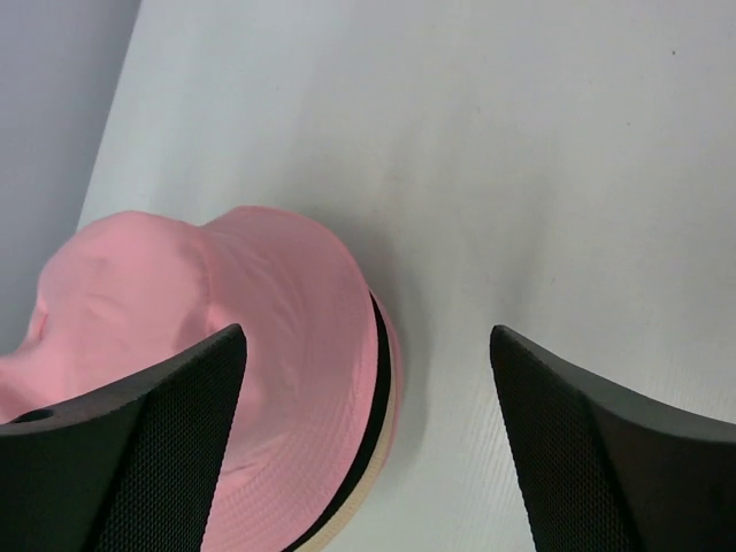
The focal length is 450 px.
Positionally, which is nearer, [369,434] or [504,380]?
[504,380]

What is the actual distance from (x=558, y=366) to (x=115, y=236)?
241mm

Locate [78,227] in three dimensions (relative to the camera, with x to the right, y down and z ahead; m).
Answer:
(-0.444, -0.085, 0.678)

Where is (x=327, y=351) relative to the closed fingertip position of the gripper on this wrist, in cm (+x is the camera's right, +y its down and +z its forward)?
(-2.8, 2.9, 14.8)

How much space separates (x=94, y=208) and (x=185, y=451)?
2.237 ft

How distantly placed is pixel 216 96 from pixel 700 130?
0.534 metres

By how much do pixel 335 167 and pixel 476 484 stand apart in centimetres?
34.8

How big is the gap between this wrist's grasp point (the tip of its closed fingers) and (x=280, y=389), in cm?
12.3

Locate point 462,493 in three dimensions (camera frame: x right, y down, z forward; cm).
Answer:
(8.1, 18.6, 39.2)

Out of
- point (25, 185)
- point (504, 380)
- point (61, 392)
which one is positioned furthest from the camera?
point (25, 185)

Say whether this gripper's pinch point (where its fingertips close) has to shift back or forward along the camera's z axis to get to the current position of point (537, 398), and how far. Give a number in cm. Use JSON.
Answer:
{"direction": "back", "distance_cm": 4.1}

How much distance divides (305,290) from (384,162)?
0.731 feet

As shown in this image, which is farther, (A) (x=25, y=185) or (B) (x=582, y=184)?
(A) (x=25, y=185)

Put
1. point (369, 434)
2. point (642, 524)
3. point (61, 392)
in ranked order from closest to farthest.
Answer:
point (642, 524) < point (61, 392) < point (369, 434)

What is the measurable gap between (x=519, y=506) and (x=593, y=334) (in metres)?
0.157

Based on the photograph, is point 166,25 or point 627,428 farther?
point 166,25

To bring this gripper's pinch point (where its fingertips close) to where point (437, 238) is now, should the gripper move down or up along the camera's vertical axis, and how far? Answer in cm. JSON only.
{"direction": "up", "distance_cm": 5.9}

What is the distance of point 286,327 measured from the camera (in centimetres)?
27.1

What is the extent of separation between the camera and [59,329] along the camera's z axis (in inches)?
10.16

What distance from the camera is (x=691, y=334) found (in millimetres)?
340

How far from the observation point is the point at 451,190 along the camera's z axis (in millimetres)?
435

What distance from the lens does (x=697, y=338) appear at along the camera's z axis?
338 millimetres

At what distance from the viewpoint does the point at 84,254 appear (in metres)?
0.259

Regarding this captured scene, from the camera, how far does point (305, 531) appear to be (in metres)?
0.297

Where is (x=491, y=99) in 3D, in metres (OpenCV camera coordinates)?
(0.117, -0.176, 0.428)

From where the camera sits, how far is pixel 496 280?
1.318 ft

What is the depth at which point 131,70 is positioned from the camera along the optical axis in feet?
2.179
